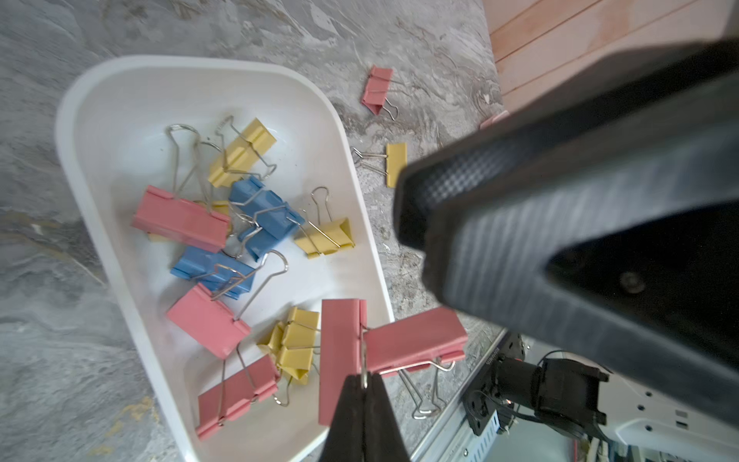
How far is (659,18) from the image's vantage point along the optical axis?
0.396 m

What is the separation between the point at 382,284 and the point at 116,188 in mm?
201

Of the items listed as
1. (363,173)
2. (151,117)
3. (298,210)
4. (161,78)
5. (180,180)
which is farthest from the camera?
(363,173)

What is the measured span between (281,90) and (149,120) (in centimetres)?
8.8

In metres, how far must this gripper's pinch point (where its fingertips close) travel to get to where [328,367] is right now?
0.021

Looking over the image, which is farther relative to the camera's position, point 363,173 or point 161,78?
point 363,173

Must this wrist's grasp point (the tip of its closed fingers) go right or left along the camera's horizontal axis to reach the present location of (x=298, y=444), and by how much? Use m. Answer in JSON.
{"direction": "left", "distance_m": 0.046}

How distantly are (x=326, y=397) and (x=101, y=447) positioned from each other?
6.76 inches

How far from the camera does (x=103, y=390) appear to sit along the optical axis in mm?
165

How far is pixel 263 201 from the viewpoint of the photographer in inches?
8.29

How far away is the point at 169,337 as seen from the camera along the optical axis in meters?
0.182

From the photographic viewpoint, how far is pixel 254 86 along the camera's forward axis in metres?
0.178

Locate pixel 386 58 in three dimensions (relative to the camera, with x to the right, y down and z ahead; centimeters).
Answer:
(3.0, -21.5, 33.5)

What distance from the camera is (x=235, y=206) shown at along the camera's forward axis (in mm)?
208

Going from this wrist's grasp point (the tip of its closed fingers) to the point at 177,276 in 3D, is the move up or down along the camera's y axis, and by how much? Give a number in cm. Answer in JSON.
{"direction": "up", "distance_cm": 2.4}

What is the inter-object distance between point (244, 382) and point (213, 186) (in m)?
0.139

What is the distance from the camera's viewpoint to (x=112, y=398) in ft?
0.548

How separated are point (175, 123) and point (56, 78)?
0.212ft

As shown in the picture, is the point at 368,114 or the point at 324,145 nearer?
the point at 324,145

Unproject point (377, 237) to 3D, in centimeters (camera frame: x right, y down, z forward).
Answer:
(1.6, 0.1, 30.6)

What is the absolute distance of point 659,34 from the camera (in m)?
0.401

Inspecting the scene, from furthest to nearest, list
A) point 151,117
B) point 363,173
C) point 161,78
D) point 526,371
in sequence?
point 526,371 → point 363,173 → point 151,117 → point 161,78

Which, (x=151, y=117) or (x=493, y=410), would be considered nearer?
(x=151, y=117)

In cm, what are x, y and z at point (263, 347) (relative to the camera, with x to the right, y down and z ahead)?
(-8.2, 8.5, 21.2)

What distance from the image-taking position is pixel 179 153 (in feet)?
0.636

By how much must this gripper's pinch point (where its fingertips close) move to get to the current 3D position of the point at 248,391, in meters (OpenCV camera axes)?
(-0.076, 0.046, 0.078)
